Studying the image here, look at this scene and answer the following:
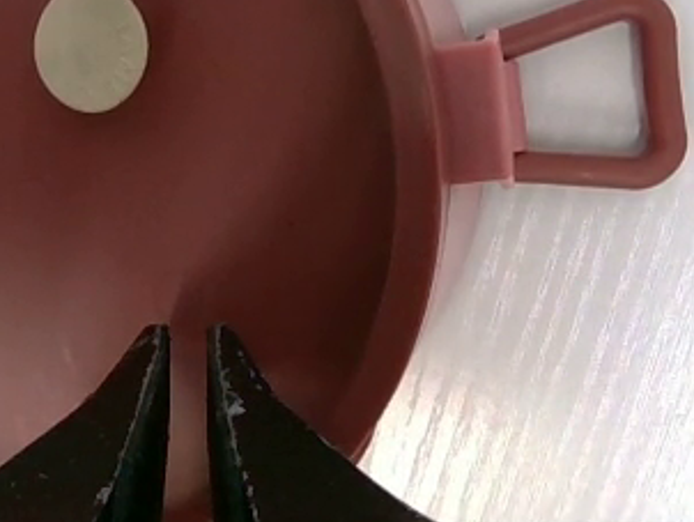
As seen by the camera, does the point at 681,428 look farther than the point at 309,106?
Yes

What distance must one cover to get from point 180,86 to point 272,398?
0.188ft

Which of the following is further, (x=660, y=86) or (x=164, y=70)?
(x=660, y=86)

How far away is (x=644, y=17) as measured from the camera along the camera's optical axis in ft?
0.60

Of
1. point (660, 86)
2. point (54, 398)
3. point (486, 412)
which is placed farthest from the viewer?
point (486, 412)

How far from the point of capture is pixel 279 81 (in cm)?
13.7

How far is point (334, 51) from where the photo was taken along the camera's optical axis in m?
0.13

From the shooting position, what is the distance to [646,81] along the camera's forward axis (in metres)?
0.18

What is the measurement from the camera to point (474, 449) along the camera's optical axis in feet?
0.68

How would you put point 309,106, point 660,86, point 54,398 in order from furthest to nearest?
point 660,86 > point 54,398 > point 309,106

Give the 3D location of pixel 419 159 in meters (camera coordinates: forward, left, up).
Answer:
(0.129, -0.010, 0.014)

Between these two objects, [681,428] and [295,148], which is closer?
[295,148]

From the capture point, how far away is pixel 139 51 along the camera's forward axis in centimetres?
13.6

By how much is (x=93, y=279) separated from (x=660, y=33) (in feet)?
0.39

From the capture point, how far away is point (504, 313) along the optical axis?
0.20 meters

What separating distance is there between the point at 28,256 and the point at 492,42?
0.09 meters

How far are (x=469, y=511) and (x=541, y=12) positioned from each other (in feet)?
0.36

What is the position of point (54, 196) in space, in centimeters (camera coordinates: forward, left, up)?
(15.1, 5.1, 1.1)

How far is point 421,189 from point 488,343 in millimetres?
81

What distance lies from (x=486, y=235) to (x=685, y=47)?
2.10 inches

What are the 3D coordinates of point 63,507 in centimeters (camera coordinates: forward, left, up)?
(7.4, 2.4, -2.1)

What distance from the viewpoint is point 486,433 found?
8.13 inches

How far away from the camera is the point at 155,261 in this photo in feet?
0.49
